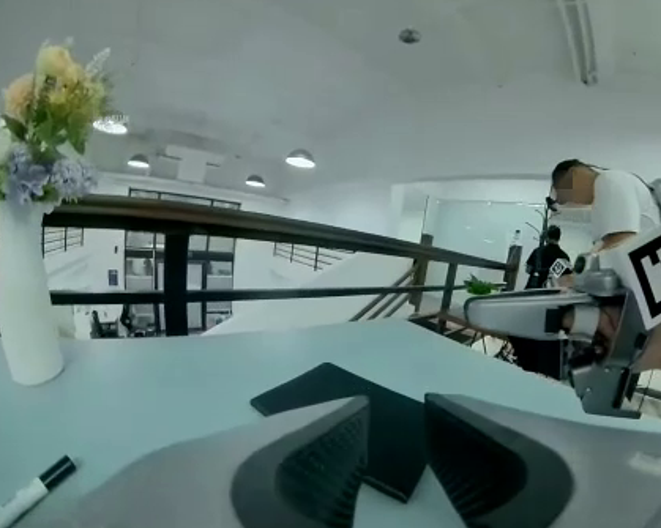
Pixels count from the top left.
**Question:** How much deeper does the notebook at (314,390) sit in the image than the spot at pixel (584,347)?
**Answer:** roughly 20 cm

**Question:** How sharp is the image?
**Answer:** The image is somewhat soft and blurry, especially in the background.

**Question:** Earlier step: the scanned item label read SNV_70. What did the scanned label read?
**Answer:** The scanned label read SNV_70.

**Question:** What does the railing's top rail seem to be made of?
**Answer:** Dark wood

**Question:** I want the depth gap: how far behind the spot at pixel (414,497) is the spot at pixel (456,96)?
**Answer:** roughly 252 cm

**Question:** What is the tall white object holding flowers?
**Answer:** It is a vase.

